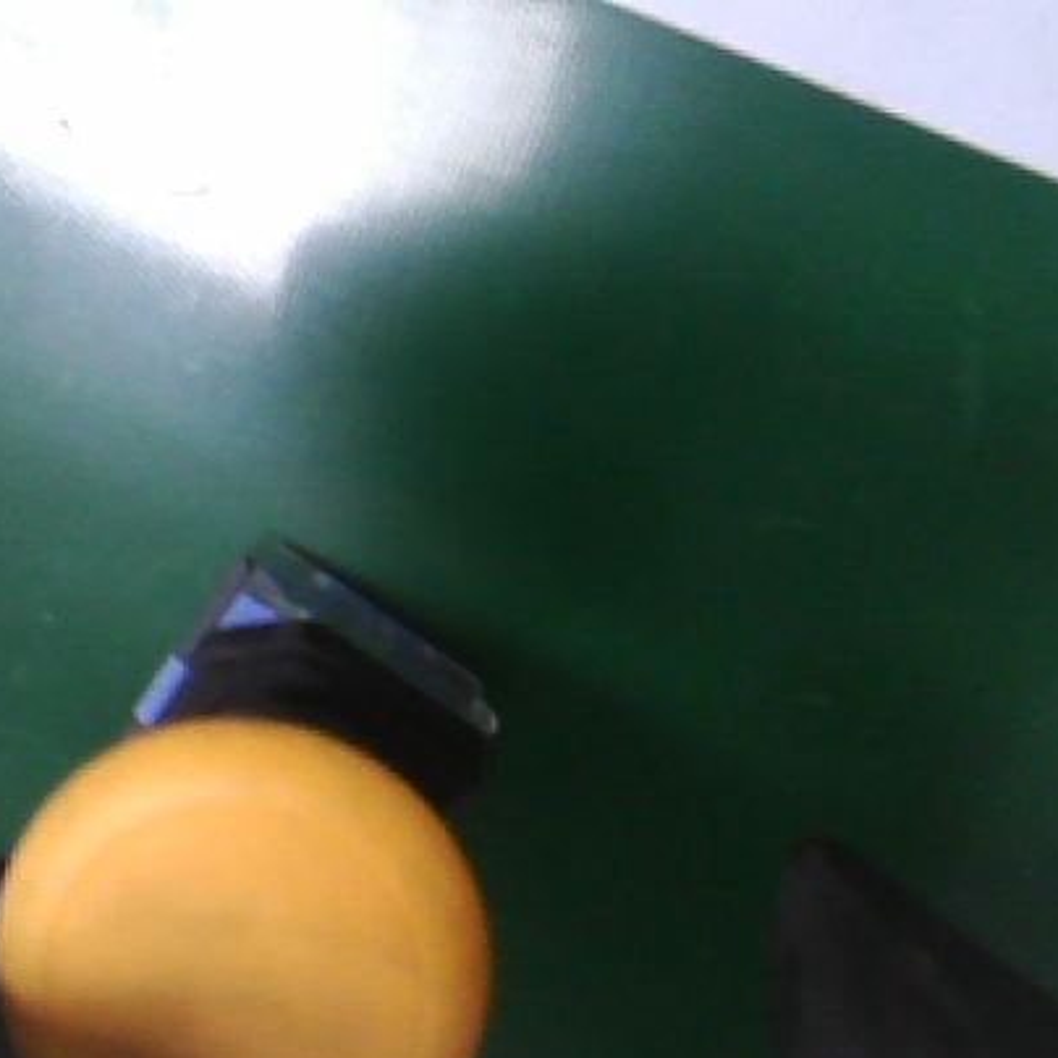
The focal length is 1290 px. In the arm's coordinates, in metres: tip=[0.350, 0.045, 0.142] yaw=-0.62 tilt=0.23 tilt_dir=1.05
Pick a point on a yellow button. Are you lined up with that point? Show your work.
Yellow button: at (242, 944)
Where the gripper would land: (427, 952)
Offset right in the image: about -0.012 m
Offset up in the image: about 0.011 m
Image right, in the arm's axes = (cos(yaw), sin(yaw)) = (cos(-0.62), sin(-0.62)) = (0.814, -0.581)
Image up, in the arm's axes = (-sin(yaw), cos(yaw)) = (0.581, 0.814)
Move = offset right * image right + offset up * image up = -0.012 * (0.814, -0.581) + 0.011 * (0.581, 0.814) = (-0.003, 0.016) m
Goal = tip + move = (0.350, 0.045) + (-0.003, 0.016) = (0.347, 0.061) m
Length of the move = sqrt((-0.003)^2 + 0.016^2) = 0.016 m
Lined up (within 0.02 m)? 0.016 < 0.02, so yes
